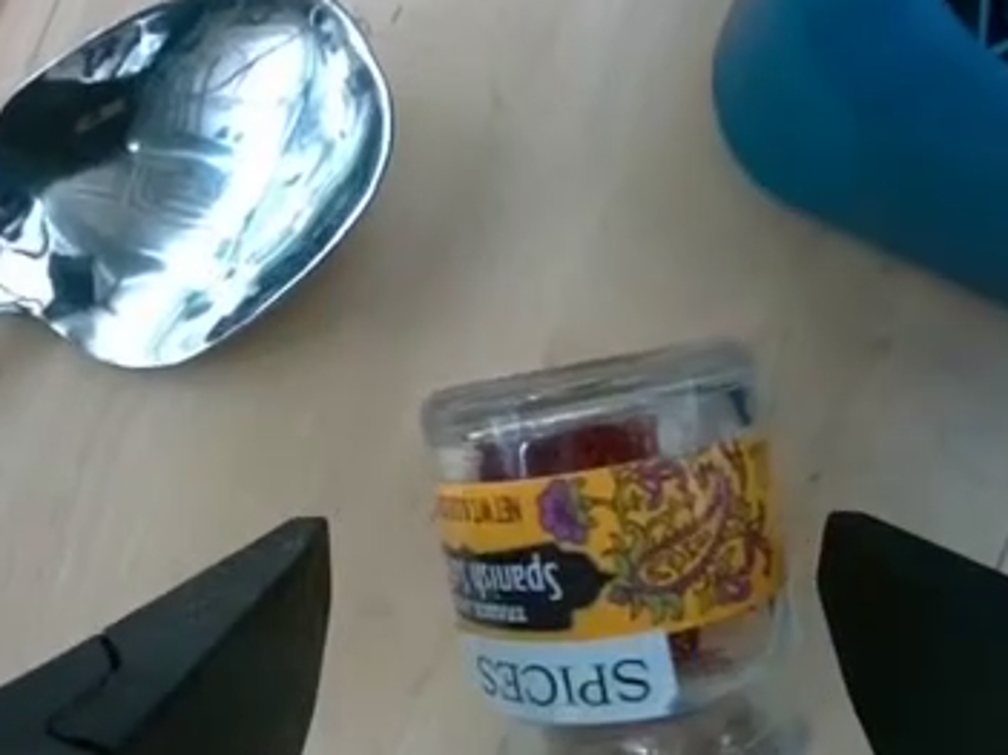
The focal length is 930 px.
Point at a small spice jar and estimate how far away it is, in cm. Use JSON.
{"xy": [604, 506], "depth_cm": 10.0}
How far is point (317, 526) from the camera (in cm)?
10.4
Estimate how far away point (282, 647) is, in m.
0.09
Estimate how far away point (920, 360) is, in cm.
14.1
